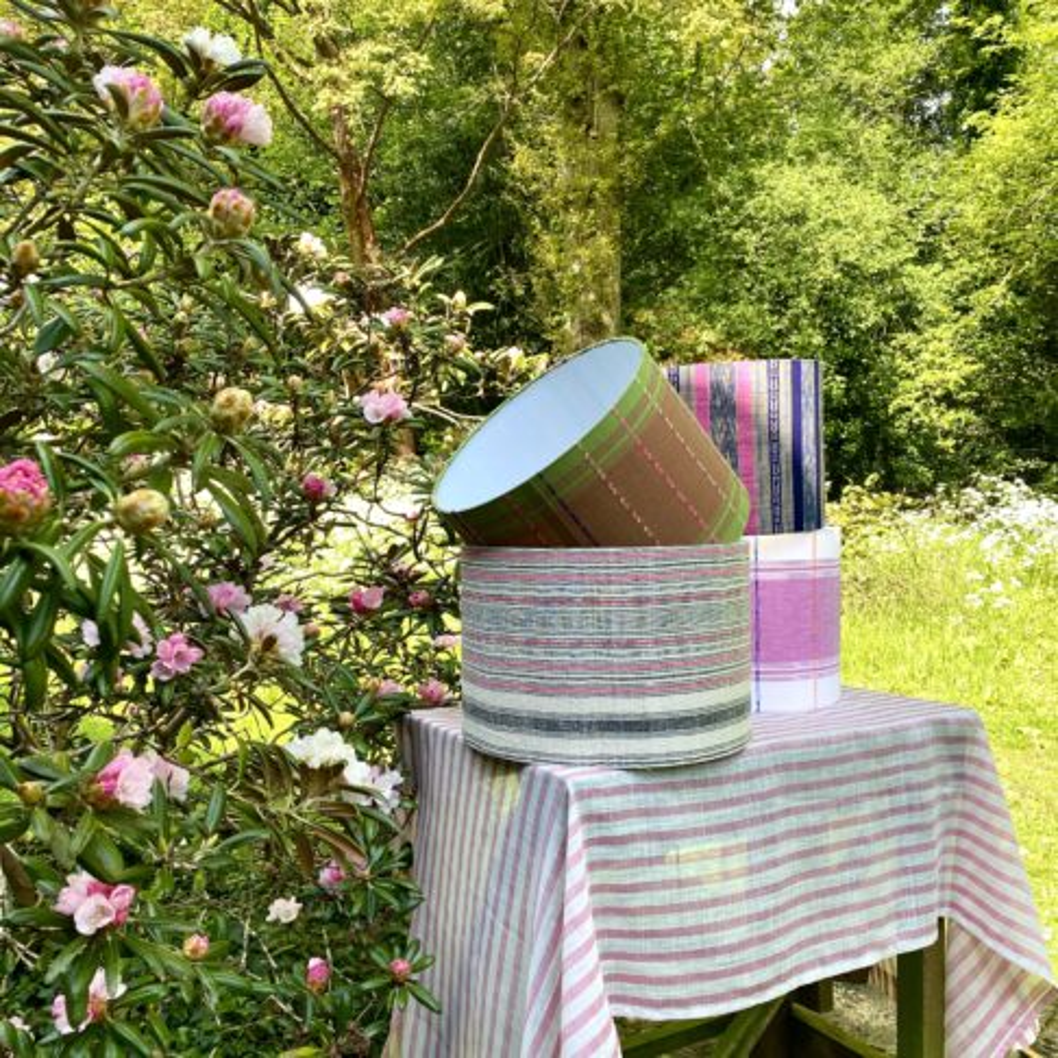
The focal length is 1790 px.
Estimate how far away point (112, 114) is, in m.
1.71
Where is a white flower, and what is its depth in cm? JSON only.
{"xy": [321, 749], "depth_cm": 196.9}
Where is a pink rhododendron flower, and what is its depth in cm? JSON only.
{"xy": [94, 902], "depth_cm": 162.6}
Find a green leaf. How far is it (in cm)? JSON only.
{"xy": [112, 582], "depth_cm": 154.9}
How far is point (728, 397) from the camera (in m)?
2.24
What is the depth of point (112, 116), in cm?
171.1
